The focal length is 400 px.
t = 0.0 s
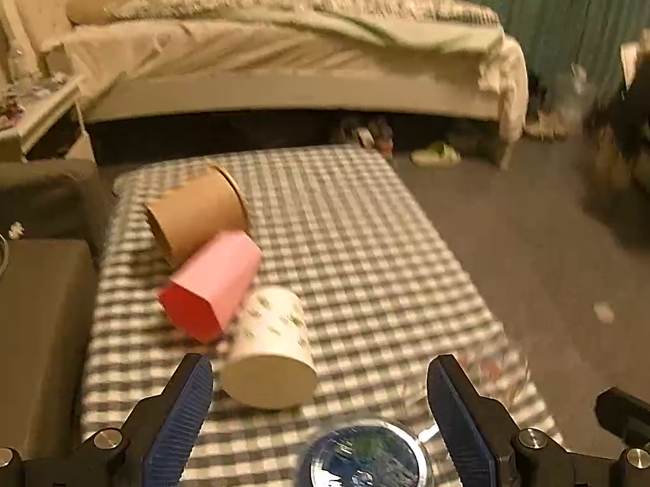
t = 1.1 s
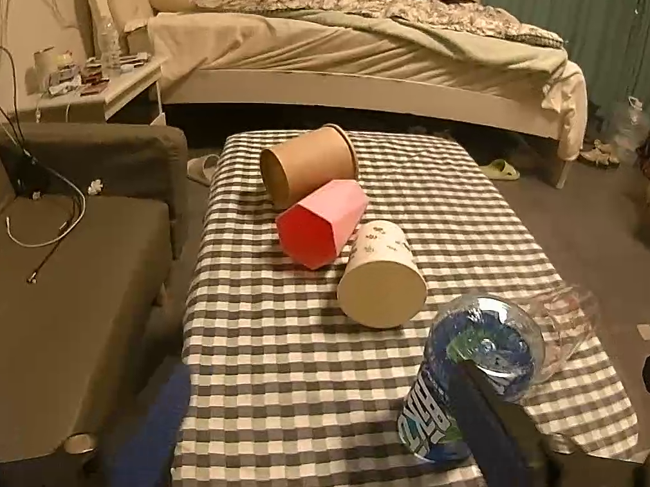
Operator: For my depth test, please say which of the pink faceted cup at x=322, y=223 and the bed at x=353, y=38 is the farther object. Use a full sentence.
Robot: Measured from the camera, the farther of the pink faceted cup at x=322, y=223 and the bed at x=353, y=38 is the bed.
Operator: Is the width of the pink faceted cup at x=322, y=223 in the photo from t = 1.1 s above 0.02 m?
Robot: Yes.
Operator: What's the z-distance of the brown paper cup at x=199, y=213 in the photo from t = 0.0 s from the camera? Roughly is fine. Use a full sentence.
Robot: The brown paper cup at x=199, y=213 in the photo from t = 0.0 s is at a depth of 0.37 m.
